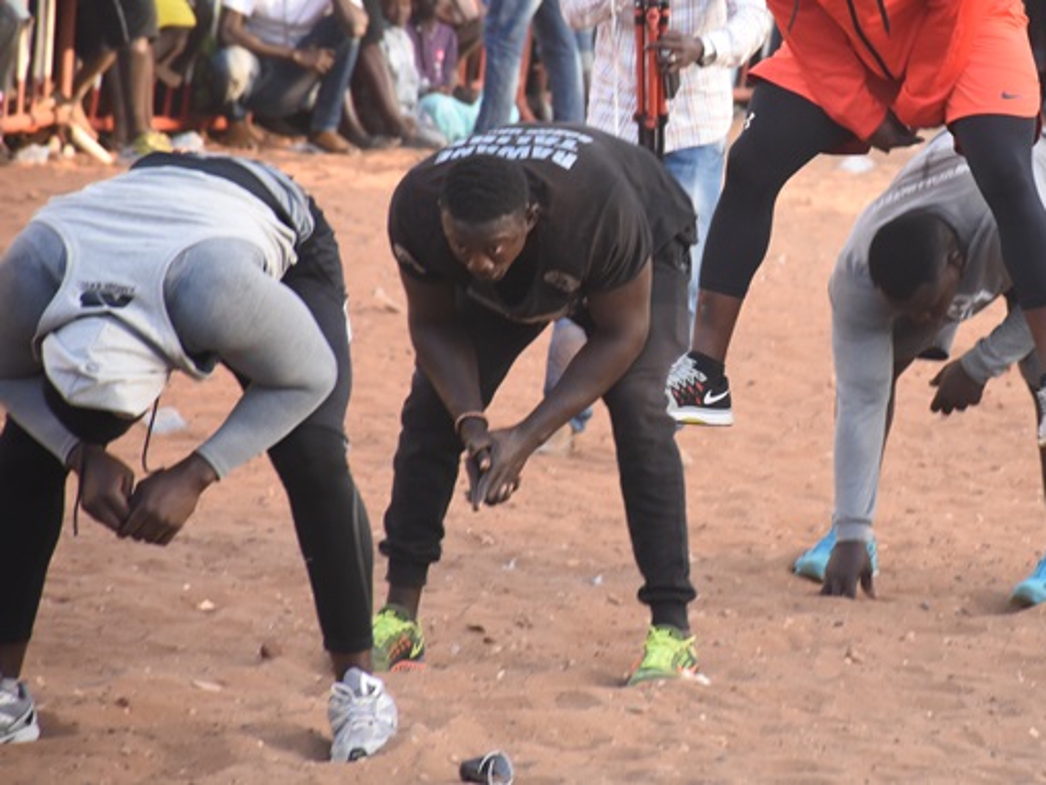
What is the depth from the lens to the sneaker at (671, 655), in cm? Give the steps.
Opposite edges: (627, 680), (705, 680)
Physical size across the view ~ 15.4 cm
Apparent size = 705 - 627 = 78 px
Focal length ~ 9560 px
Distance = focal length * physical size / apparent size = 9560 * 15.4 / 78 = 1887.5 cm
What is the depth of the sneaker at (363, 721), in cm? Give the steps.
Opposite edges: (357, 667), (357, 761)
Physical size across the view ~ 17.3 cm
Apparent size = 761 - 667 = 94 px
Distance = focal length * physical size / apparent size = 9560 * 17.3 / 94 = 1759.4 cm
